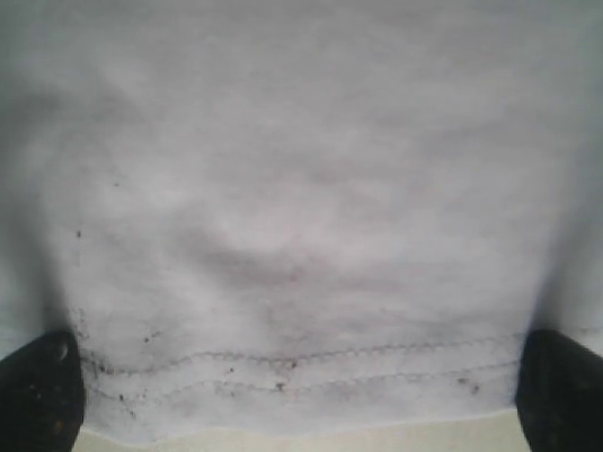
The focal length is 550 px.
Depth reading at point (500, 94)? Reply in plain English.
It's 102 millimetres away.
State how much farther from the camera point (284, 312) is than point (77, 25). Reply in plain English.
Something like 21 millimetres.
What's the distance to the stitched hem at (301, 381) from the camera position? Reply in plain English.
It's about 124 millimetres away.
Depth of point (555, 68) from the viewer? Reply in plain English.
It's roughly 100 millimetres from the lens.
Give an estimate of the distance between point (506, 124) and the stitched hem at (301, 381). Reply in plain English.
69 millimetres or so.
